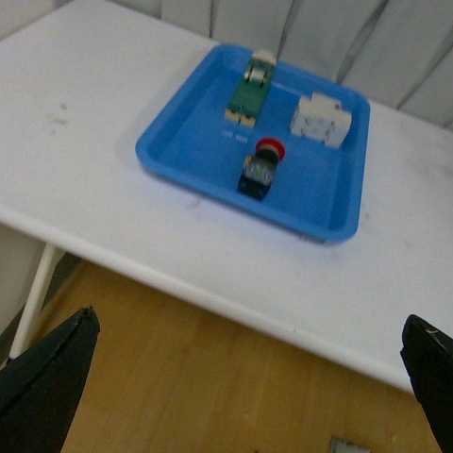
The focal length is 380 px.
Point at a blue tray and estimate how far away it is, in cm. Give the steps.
Pixel: (196, 148)
Edges: (171, 99), (362, 176)
Span in pixels = √((362 − 171)² + (176 − 99)²) = 206 px
Real span ≈ 26.4 cm
Depth = focal length × real span ÷ span in pixels = 380 × 26.4 ÷ 206 = 48.7 cm
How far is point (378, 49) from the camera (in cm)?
57.2
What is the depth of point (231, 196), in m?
0.40
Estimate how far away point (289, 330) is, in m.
0.36
